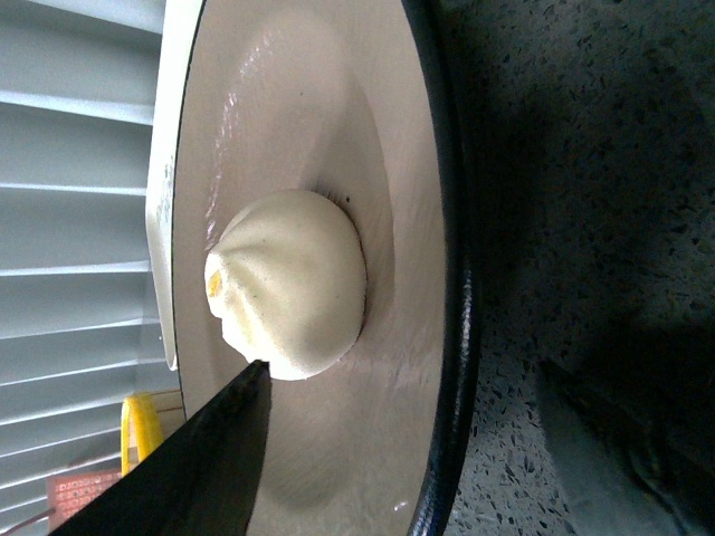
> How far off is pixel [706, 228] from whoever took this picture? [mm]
78 millimeters.
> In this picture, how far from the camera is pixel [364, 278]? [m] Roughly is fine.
0.13 meters.
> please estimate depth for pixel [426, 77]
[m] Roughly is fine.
0.07 meters.
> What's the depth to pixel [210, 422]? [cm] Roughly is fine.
7 centimeters.
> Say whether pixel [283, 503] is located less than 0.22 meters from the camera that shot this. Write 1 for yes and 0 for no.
1
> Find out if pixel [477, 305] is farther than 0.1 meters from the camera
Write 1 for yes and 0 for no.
0
